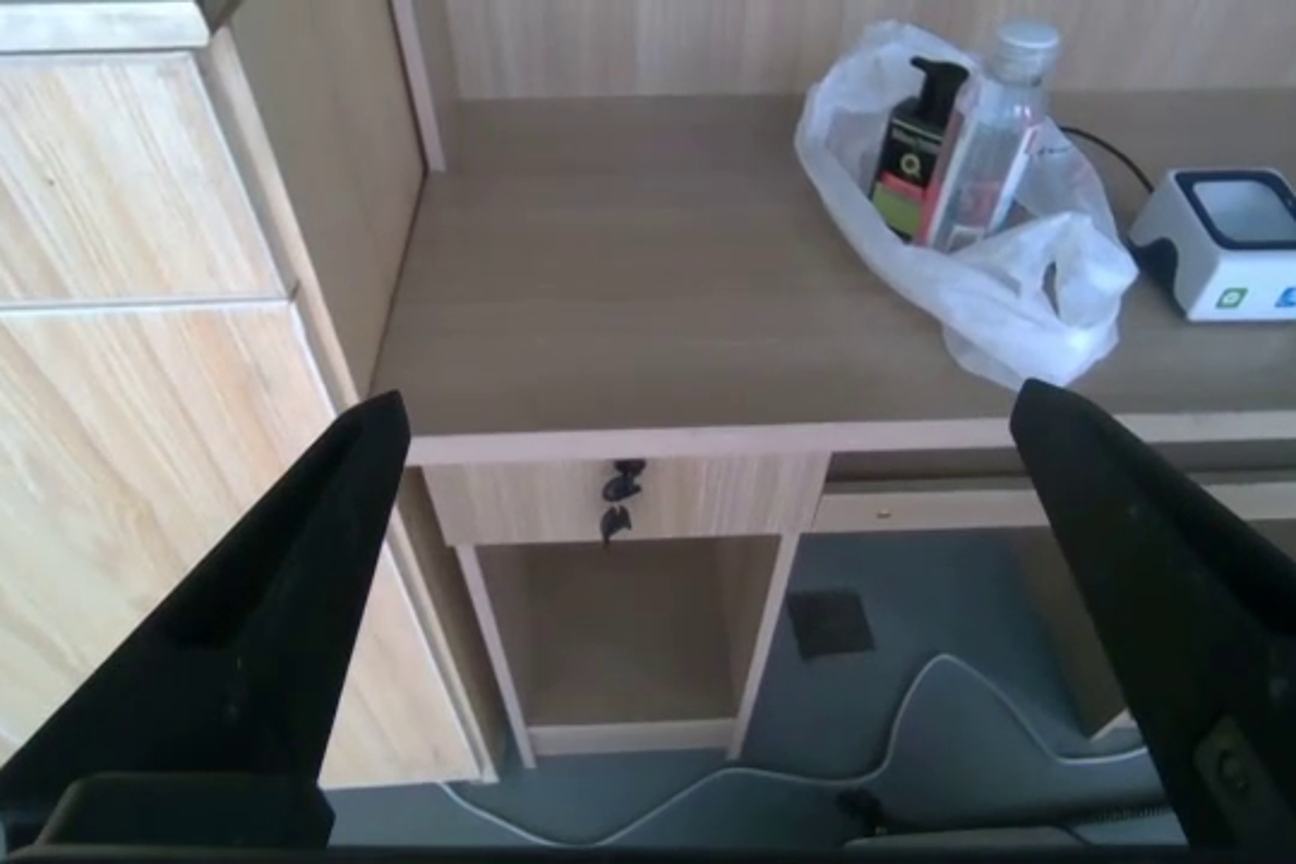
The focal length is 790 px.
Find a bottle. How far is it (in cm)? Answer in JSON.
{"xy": [1004, 104], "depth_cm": 49.5}
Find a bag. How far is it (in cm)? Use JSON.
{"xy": [1021, 337], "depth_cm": 52.2}
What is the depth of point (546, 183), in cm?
69.6
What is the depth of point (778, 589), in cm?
72.5
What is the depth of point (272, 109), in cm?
38.0
